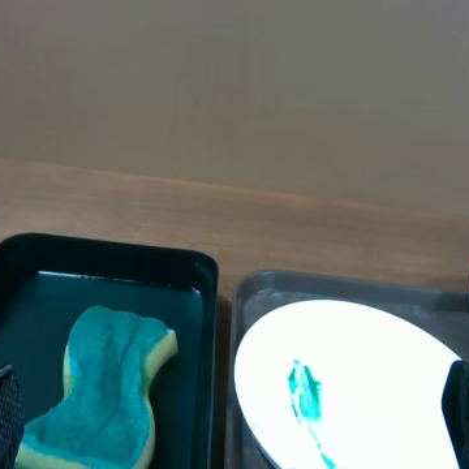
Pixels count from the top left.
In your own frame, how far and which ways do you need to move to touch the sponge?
Shift 7.5 centimetres to the left, 12.2 centimetres down and 8.5 centimetres forward.
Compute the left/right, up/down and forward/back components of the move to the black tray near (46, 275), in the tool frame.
The TCP reaches the black tray near (46, 275) after a tool-frame translation of 16.8 centimetres to the left, 12.8 centimetres down and 25.3 centimetres forward.
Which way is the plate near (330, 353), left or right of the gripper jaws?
That's right.
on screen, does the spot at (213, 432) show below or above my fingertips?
In the photo, the spot at (213, 432) is below the fingertips.
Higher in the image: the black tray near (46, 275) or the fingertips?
The black tray near (46, 275) is higher in the image.
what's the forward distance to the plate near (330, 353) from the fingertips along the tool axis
That'd be 19.2 centimetres.
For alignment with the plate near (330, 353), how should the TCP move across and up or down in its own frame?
To center the plate near (330, 353) on the tool axis, the gripper moves 7.8 centimetres to the right and 16.3 centimetres down.
